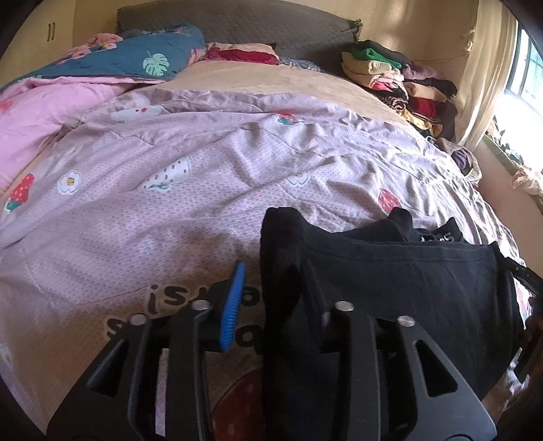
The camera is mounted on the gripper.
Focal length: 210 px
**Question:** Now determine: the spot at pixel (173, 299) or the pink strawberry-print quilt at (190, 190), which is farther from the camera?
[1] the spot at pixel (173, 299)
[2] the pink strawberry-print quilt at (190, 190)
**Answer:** 2

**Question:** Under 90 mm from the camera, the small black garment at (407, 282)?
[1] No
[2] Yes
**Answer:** 1

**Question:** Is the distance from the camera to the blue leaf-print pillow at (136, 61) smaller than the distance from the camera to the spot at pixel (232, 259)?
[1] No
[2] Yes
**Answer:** 1

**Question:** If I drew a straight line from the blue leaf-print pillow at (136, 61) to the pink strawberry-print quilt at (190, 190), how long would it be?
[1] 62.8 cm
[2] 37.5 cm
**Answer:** 1

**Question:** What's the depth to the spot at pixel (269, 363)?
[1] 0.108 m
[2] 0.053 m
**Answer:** 1

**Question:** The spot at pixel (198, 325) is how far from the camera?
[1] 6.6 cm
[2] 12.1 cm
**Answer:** 1

